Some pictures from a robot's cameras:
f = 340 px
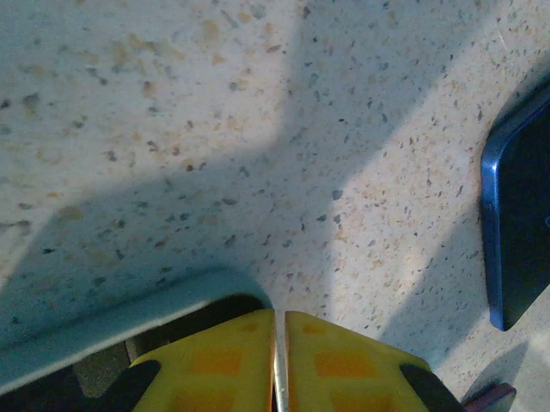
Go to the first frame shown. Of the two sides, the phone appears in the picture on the right.
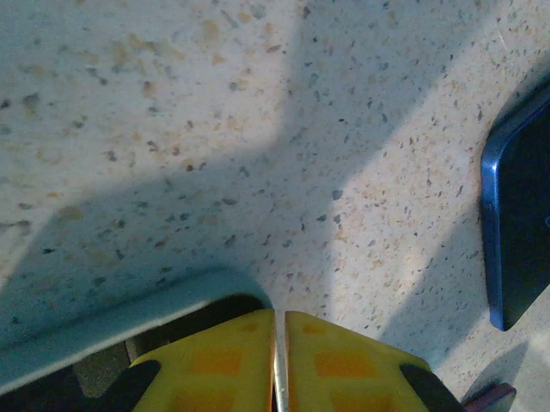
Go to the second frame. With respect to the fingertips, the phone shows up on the right side of the frame.
